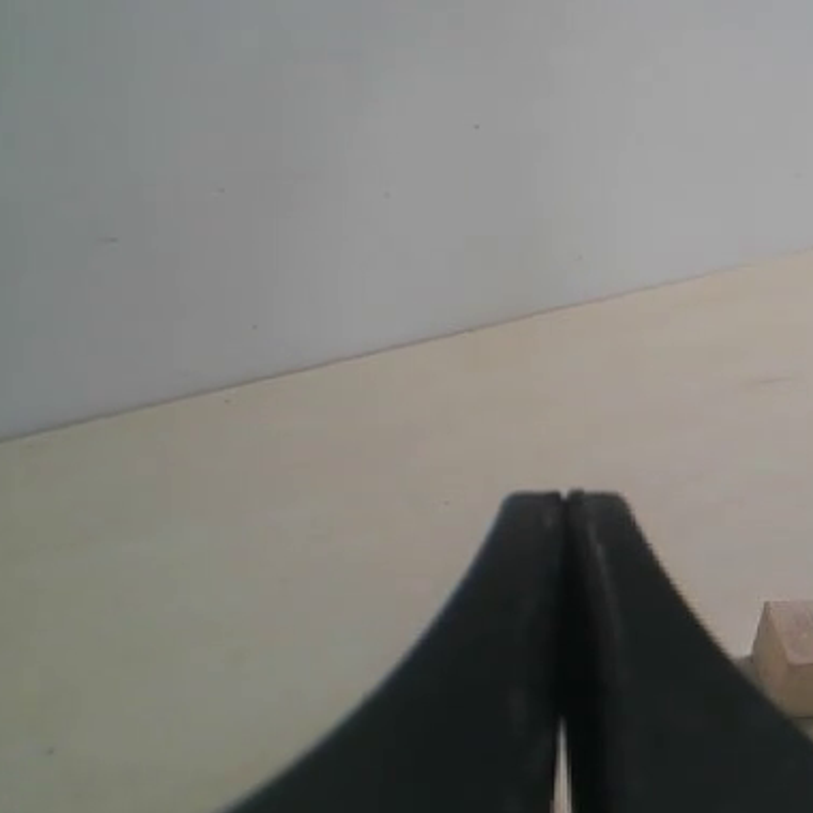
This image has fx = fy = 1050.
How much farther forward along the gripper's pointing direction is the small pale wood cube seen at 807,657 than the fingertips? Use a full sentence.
The forward offset of the small pale wood cube seen at 807,657 from the gripper's fingertips along the approach axis is 30.5 centimeters.
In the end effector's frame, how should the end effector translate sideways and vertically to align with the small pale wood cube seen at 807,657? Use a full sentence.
In the gripper's own frame, pointing the fingers straight at the small pale wood cube seen at 807,657 calls for a shift of 11.3 centimeters to the right and 26.4 centimeters down.
